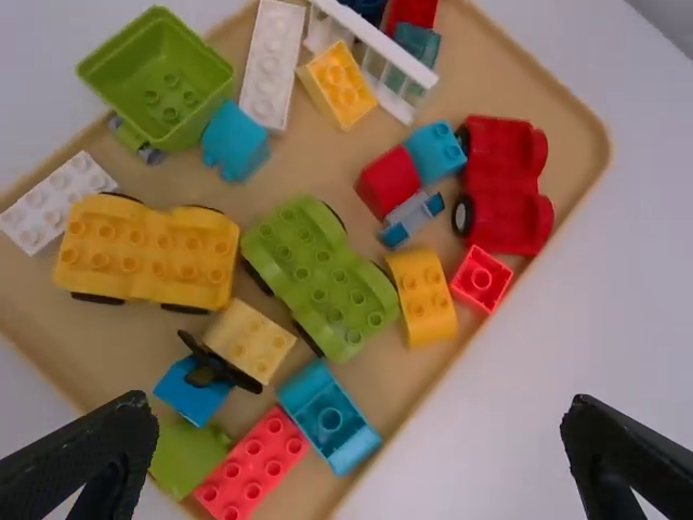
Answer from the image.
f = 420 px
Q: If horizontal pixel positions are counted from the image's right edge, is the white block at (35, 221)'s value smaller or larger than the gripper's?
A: larger
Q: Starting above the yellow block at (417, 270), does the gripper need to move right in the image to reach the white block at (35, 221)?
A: no
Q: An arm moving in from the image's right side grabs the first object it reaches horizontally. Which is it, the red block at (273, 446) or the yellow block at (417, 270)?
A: the yellow block
